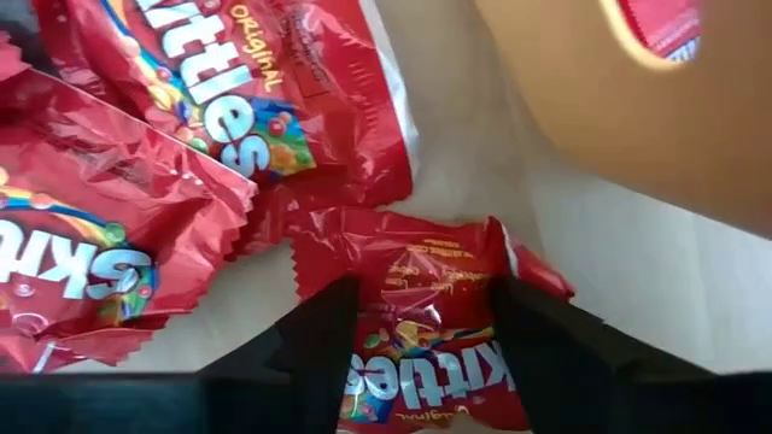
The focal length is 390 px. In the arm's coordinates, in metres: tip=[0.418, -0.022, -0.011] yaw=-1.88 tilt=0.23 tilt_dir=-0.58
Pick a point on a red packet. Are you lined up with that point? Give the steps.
Red packet: pixel (430, 371)
Going straight down, the gripper lands at: (425, 286)
Offset right in the picture ≈ -0.002 m
Offset up in the picture ≈ -0.014 m
Picture right, in the arm's axes = (cos(yaw), sin(yaw)) = (cos(-1.88), sin(-1.88)) = (-0.304, -0.953)
Picture up, in the arm's axes = (-sin(yaw), cos(yaw)) = (0.953, -0.304)
Move = offset right * picture right + offset up * picture up = -0.002 * (-0.304, -0.953) + (-0.014) * (0.953, -0.304) = (-0.013, 0.006) m
Target = tip + move = (0.418, -0.022) + (-0.013, 0.006) = (0.405, -0.016) m
Distance to move = sqrt((-0.013)^2 + 0.006^2) = 0.014 m
Lined up (within 0.02 m)? 0.014 < 0.02, so yes
